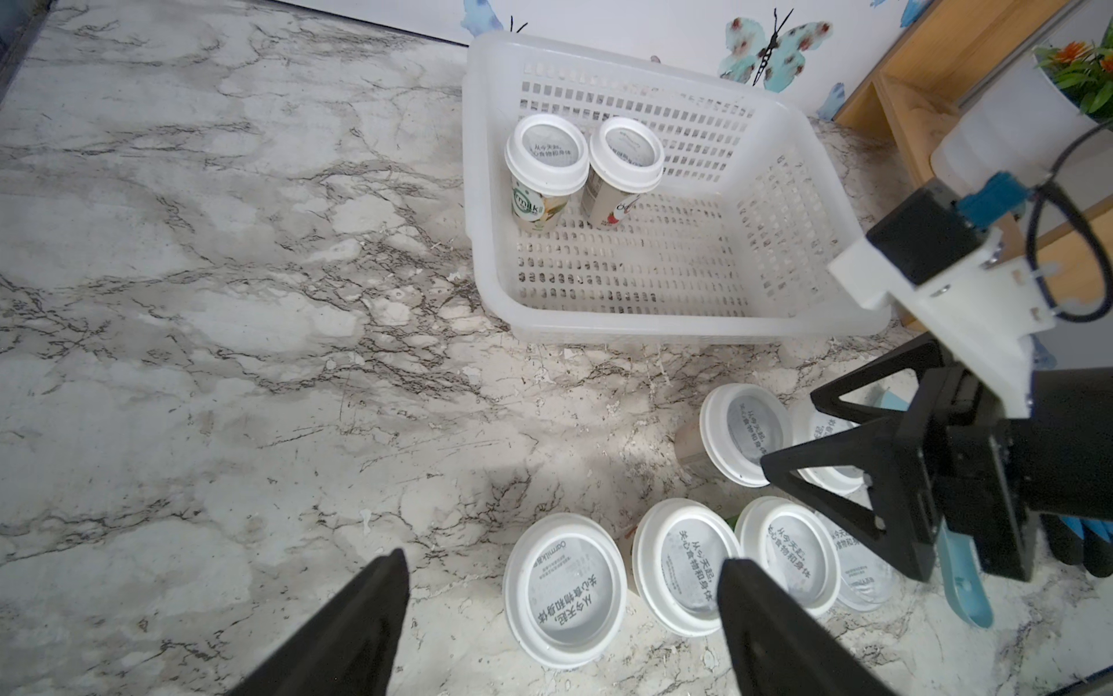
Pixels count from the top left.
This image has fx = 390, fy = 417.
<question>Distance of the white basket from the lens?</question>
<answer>It's roughly 433 mm from the lens.</answer>
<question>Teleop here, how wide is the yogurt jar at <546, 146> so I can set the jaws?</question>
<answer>About 65 mm.</answer>
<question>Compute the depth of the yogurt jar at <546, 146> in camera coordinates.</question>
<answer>Close to 335 mm.</answer>
